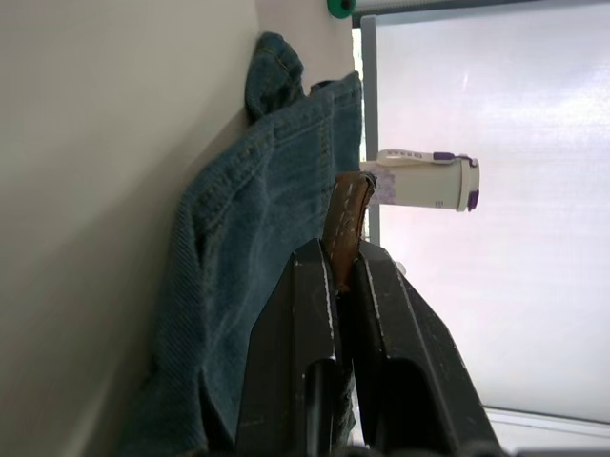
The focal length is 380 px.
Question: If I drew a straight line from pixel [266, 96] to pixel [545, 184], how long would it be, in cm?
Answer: 89.2 cm.

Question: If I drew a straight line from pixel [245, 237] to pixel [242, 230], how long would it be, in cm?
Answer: 0.4 cm.

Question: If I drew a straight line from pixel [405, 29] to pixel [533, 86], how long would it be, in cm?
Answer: 29.4 cm.

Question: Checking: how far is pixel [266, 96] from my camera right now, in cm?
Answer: 22.6 cm.

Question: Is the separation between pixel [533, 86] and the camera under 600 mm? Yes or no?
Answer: No.

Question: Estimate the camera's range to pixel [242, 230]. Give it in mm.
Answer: 167 mm.

